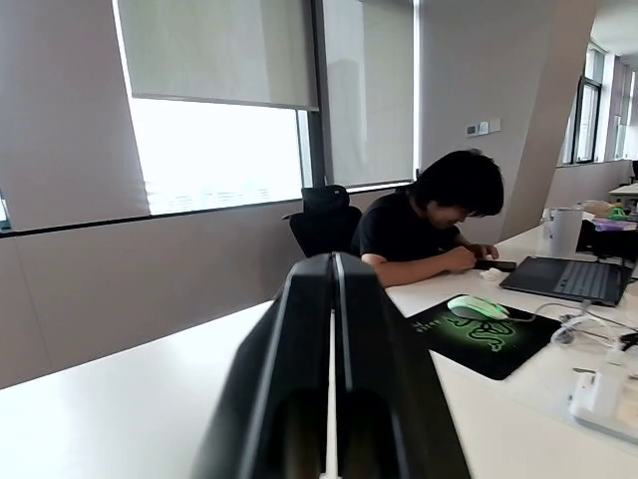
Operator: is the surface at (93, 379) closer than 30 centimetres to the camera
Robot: Nope.
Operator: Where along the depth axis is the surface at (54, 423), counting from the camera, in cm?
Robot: 44.9
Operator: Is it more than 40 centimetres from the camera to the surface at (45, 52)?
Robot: Yep.
